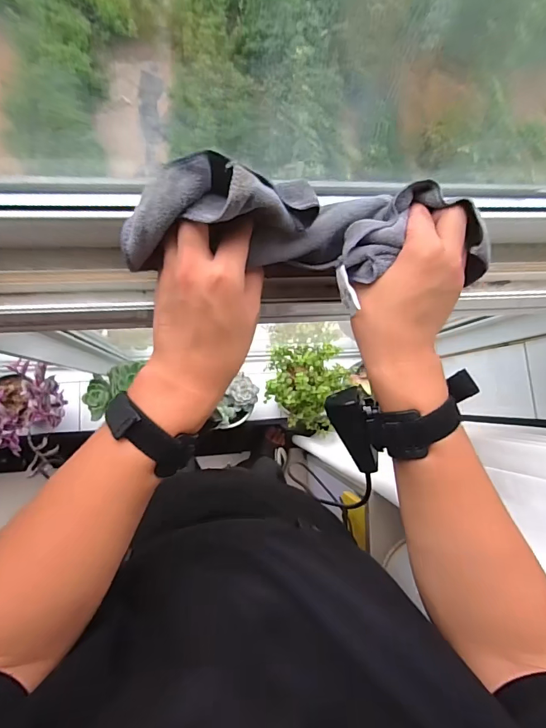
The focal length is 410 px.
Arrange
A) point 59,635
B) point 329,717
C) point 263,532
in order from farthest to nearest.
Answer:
1. point 263,532
2. point 59,635
3. point 329,717

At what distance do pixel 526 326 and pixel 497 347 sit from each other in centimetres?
9.6

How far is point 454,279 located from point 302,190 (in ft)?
0.42

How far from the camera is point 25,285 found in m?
0.40

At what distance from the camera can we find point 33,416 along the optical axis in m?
1.10

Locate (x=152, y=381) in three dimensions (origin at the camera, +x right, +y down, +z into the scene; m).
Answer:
(-0.086, 0.013, 0.290)

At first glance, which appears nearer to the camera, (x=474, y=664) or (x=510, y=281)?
(x=474, y=664)

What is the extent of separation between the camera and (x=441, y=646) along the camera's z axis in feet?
0.86

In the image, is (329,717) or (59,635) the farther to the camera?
(59,635)

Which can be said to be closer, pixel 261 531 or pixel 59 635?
pixel 59 635

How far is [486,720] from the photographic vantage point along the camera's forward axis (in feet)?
0.72

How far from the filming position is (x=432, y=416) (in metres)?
0.29

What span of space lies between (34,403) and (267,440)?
748 mm

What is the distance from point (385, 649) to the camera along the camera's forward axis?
0.26 m

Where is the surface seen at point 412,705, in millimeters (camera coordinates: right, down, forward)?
(79, 193, 229)

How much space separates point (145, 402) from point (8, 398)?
3.380 ft

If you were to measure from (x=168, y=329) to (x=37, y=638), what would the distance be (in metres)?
0.21

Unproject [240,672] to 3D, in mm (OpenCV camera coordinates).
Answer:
(-17, 160, 210)

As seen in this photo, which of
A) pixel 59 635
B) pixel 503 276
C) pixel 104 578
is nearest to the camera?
pixel 59 635

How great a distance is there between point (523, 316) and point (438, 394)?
1.957 feet

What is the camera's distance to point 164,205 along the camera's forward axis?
26.5 cm

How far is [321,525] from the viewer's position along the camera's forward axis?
44.2cm

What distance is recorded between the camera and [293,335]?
1.13m
